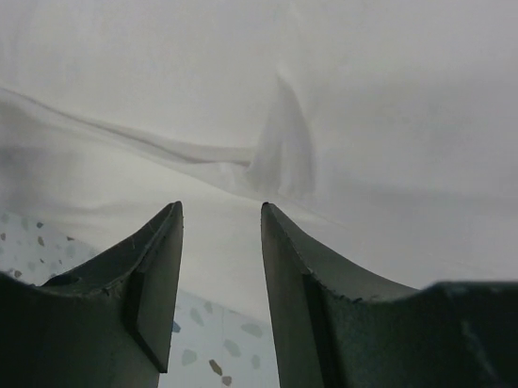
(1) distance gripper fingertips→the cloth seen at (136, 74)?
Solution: roughly 0.175 meters
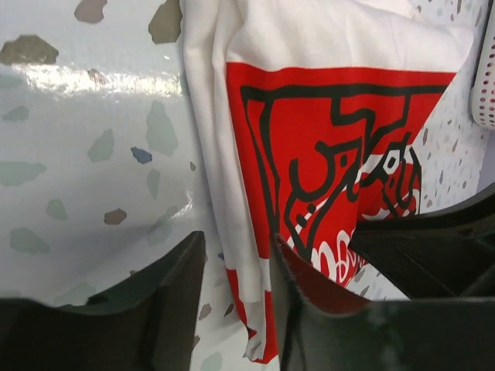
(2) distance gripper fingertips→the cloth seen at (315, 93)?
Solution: roughly 0.095 meters
